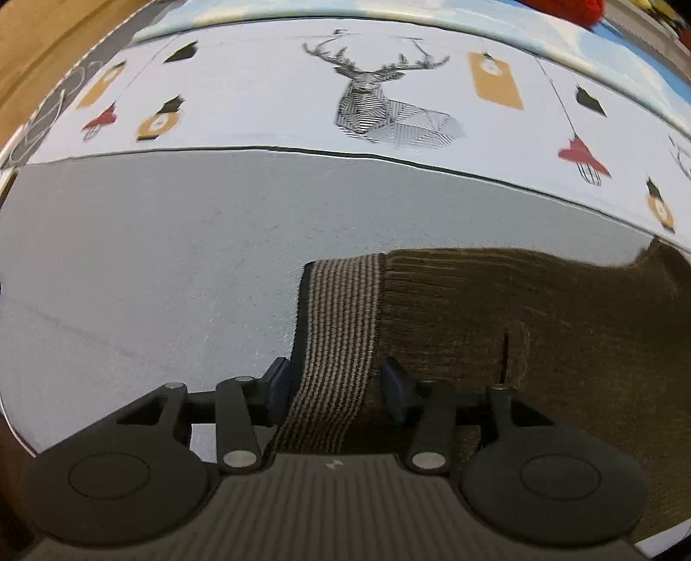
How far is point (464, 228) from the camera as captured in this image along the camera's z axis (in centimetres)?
22.7

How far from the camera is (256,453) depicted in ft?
0.204

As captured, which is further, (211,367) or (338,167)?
(338,167)

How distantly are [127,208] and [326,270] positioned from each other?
0.747 ft

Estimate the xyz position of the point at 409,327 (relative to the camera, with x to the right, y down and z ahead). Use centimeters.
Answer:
(3.6, 2.0, 15.6)

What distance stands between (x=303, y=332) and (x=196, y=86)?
356mm

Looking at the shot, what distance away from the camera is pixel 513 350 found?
0.158 metres

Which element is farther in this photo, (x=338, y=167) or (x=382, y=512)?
(x=338, y=167)

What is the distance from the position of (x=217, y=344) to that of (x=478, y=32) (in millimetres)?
551

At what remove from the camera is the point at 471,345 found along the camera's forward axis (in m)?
0.157

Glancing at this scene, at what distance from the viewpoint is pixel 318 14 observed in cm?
37.1

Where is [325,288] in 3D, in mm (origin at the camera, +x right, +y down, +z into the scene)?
(-5, 0, 159)

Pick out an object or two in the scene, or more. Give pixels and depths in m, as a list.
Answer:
- pale cloth (259, 95): 0.296 m
- line-drawn deer (379, 107): 0.278 m
- flat grey sheet (150, 267): 0.231 m

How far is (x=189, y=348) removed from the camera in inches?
8.11

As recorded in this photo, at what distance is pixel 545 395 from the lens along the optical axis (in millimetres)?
154

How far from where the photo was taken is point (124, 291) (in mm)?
225

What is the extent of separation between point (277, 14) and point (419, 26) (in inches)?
9.06

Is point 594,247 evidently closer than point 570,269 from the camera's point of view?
No
